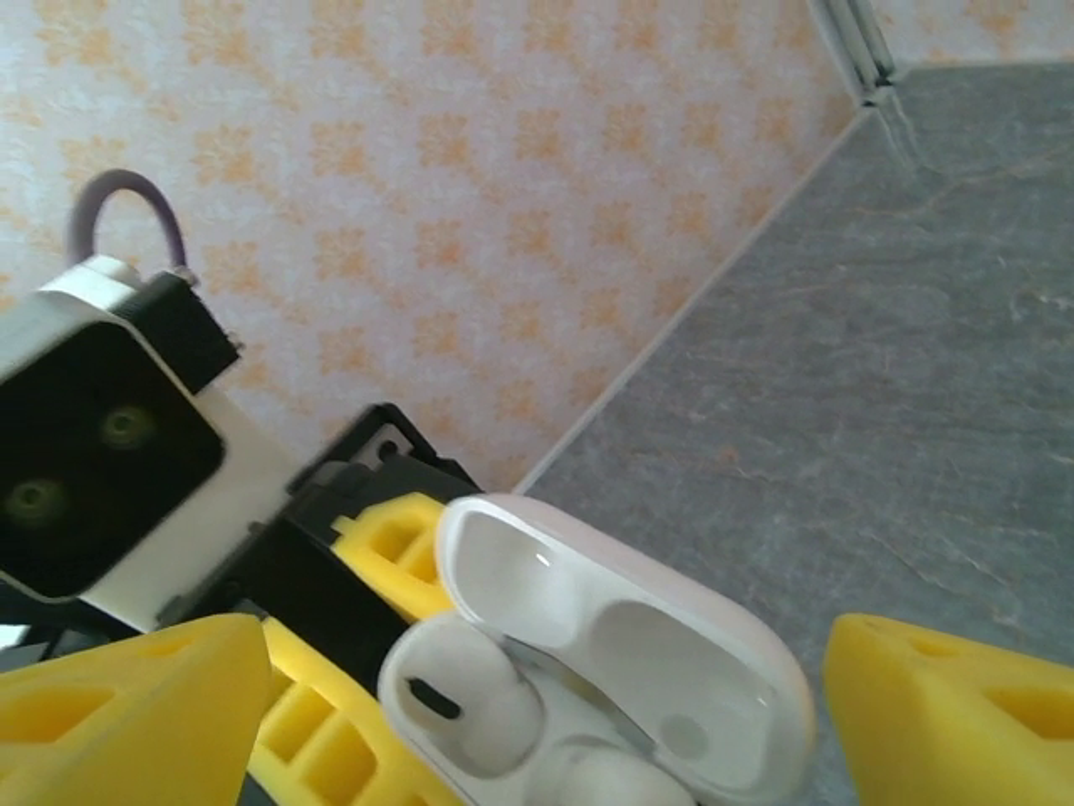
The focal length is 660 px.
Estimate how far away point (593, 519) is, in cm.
60.2
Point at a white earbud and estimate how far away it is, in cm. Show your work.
Position in the image: (460, 689)
Edge pixels: (405, 636), (527, 753)
Size in pixels = √((527 − 405)² + (753 − 636)²) = 169 px
Real size ≈ 2.5 cm
Distance = focal length × real size / size in pixels = 660 × 2.5 / 169 = 9.8 cm
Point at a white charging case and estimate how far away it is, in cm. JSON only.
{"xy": [688, 662], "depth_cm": 8.1}
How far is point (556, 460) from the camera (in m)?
0.686
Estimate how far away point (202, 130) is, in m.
0.532
